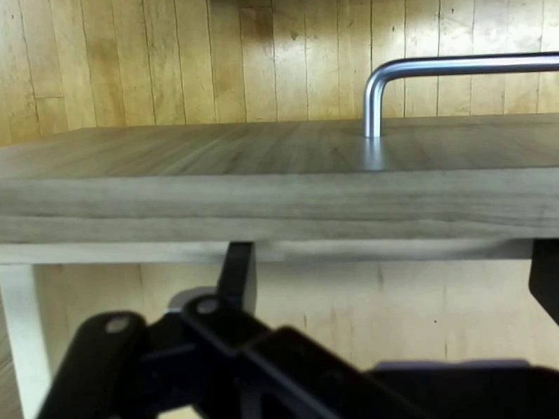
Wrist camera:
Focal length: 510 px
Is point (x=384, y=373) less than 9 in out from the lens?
yes
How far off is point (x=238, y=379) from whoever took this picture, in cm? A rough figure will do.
Close to 10 cm.
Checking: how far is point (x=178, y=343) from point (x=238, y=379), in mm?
roughly 21 mm
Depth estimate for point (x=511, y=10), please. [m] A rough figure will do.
Maybe 0.86 m.
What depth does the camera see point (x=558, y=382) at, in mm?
It's roughly 92 mm from the lens.
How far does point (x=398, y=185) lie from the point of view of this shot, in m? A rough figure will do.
About 0.14 m from the camera.
